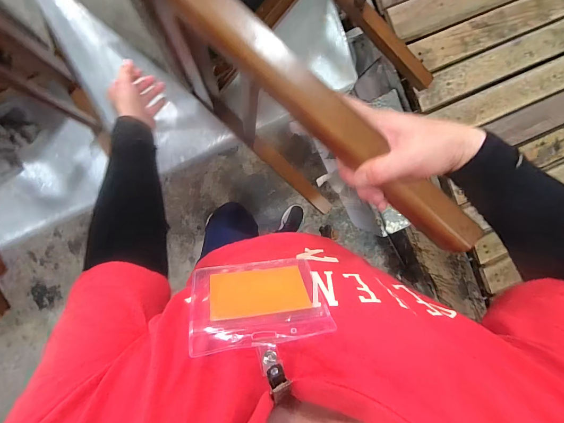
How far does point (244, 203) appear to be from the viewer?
57.04 inches

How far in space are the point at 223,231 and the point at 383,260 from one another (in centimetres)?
105.7

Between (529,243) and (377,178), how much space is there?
18.1 centimetres

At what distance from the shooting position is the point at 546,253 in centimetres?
30.5

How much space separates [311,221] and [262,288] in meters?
1.229

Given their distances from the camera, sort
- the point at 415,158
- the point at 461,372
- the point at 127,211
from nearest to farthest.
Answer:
the point at 461,372 < the point at 415,158 < the point at 127,211

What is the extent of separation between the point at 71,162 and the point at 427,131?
75.2 centimetres

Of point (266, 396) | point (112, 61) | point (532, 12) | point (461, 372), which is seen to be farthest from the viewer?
point (532, 12)

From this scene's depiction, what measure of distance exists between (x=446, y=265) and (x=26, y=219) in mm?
1283

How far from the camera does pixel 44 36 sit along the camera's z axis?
593mm

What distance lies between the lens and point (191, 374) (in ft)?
0.646

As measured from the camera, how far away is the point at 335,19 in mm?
733

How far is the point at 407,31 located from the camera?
844mm

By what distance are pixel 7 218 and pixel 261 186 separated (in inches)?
36.67

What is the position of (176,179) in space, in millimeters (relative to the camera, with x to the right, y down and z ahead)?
(-483, -144, 1371)

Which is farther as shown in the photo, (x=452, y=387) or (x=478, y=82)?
(x=478, y=82)

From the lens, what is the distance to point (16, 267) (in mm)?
1339

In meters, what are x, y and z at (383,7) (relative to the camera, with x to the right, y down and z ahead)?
(0.282, -0.568, 0.839)

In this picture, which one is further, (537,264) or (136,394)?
(537,264)

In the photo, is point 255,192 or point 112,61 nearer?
point 112,61

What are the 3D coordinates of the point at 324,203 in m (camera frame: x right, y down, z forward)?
(0.110, -0.020, 0.771)

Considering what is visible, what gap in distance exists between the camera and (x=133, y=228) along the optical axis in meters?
0.416

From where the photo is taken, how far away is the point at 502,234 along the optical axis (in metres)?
0.322
